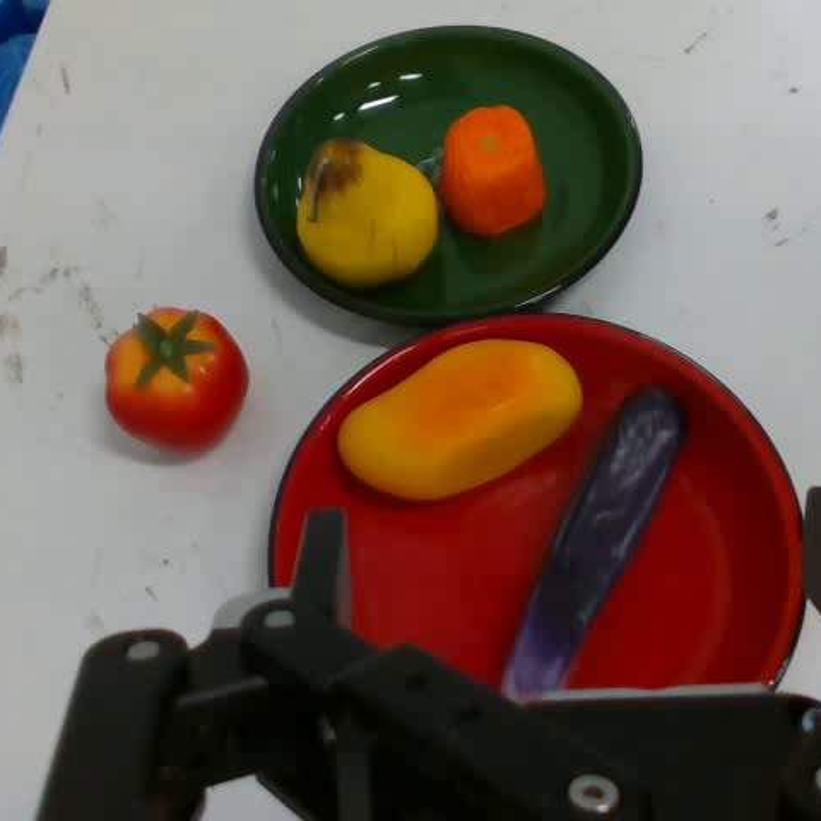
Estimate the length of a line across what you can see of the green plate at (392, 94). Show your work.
Physical size ≈ 22.2 cm
Edge pixels: (255, 176), (640, 176)
Size in the image = 640 - 255 = 385 px
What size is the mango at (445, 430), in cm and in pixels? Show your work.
Physical size ≈ 11.3 cm
Edge pixels: (365, 483), (560, 357)
Size in the image = sqrt((560 - 365)^2 + (483 - 357)^2) = 232 px
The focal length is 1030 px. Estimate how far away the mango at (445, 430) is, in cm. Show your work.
Distance = focal length * physical size / size in the image = 1030 * 11.3 / 232 = 50.2 cm
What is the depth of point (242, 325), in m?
0.594
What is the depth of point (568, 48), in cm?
68.0
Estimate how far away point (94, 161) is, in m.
0.671
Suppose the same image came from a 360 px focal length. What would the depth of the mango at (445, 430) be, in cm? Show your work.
Distance = focal length * physical size / size in the image = 360 * 11.3 / 232 = 17.5 cm
